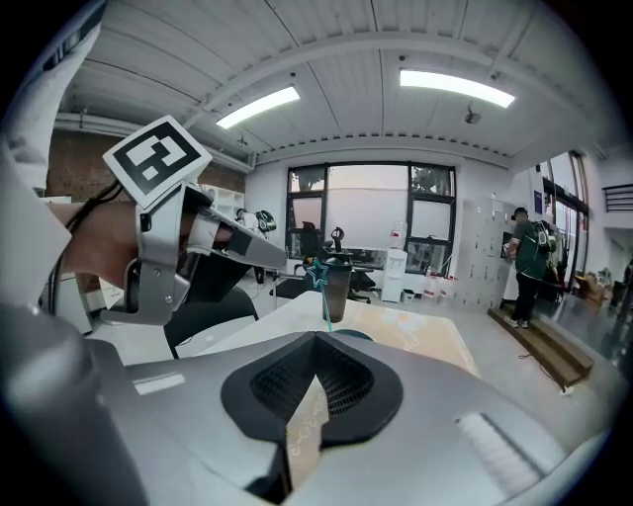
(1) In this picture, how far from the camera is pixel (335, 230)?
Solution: Roughly 200 cm.
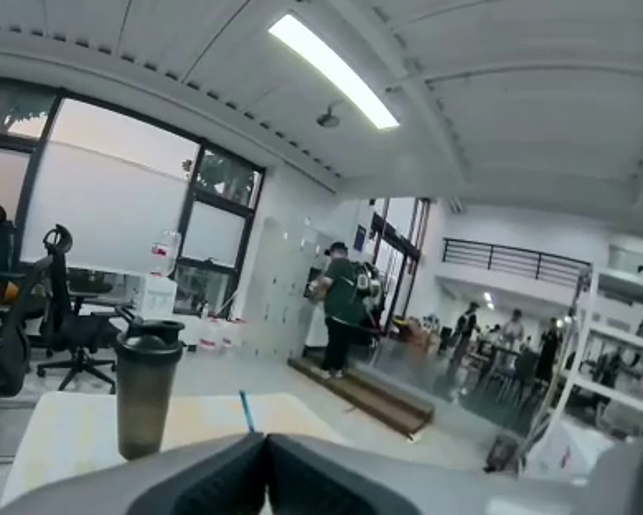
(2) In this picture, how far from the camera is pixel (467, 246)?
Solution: Roughly 523 cm.
